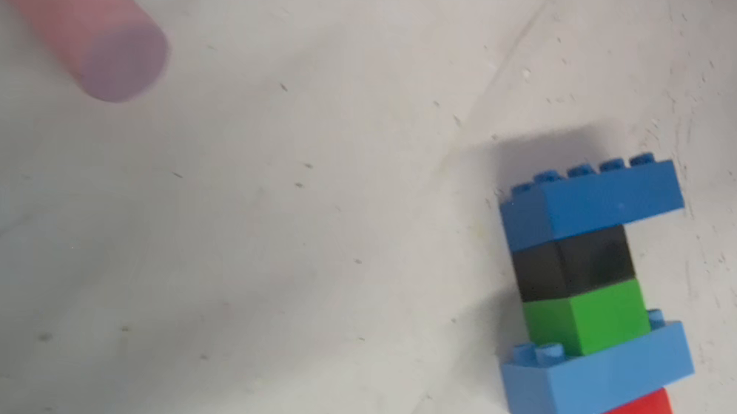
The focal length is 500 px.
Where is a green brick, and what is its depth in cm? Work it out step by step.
Location: (591, 321)
Opposite edges: (529, 334), (645, 309)
Span in the image = √((645 − 529)² + (334 − 309)²) = 119 px
Real span ≈ 4.5 cm
Distance = focal length × real span ÷ span in the image = 500 × 4.5 ÷ 119 = 18.9 cm
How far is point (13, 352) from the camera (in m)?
0.143
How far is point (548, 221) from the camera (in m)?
0.184
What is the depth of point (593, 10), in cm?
24.1
